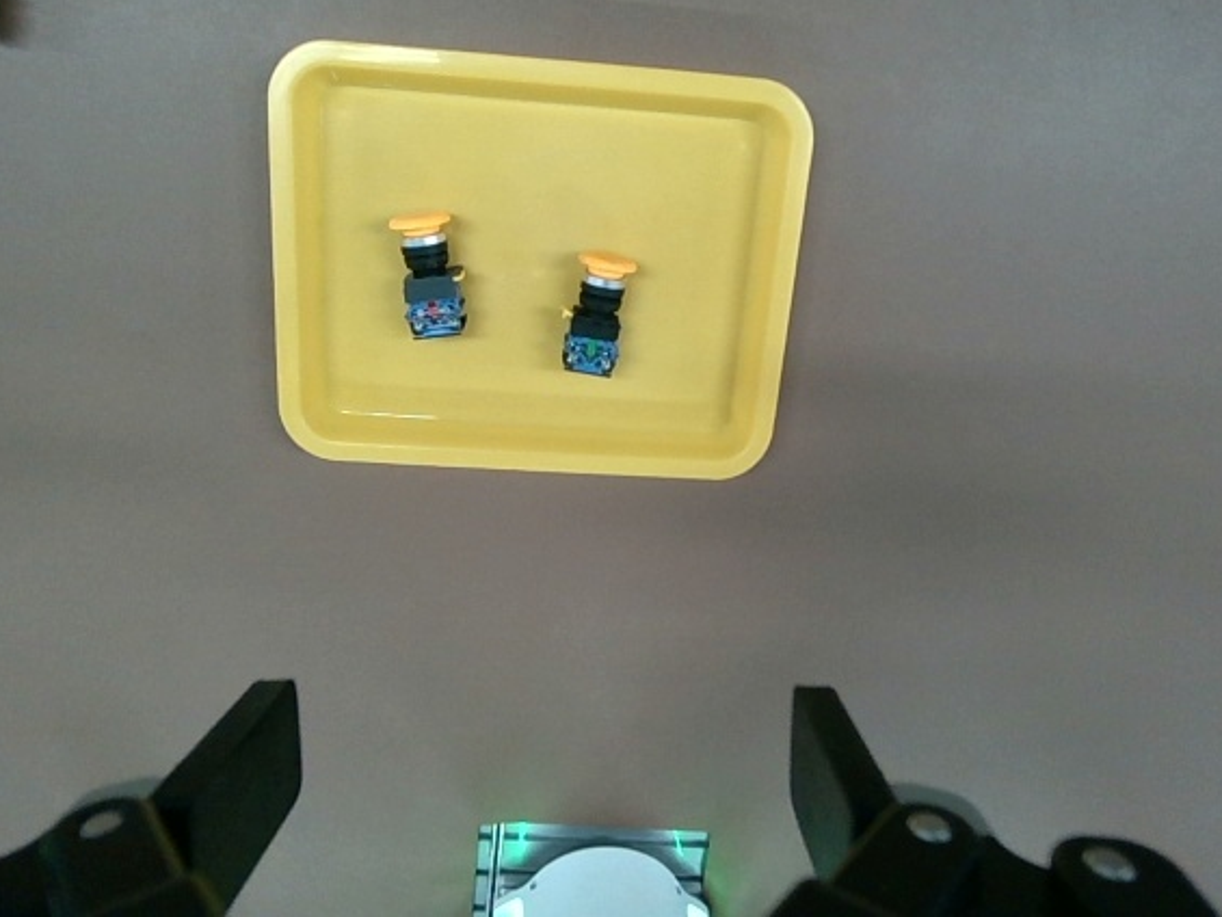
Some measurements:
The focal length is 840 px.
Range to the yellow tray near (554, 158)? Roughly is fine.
0.54 m.
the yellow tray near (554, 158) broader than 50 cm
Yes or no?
No.
